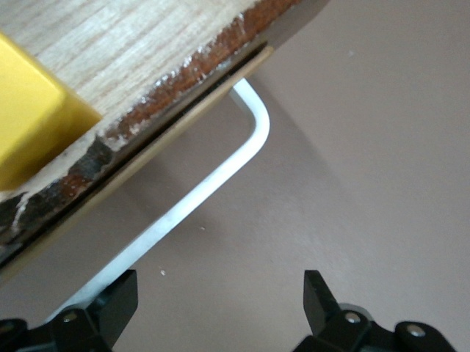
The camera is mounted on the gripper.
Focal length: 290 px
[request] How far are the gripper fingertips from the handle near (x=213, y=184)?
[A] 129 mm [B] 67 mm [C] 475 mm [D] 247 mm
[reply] B
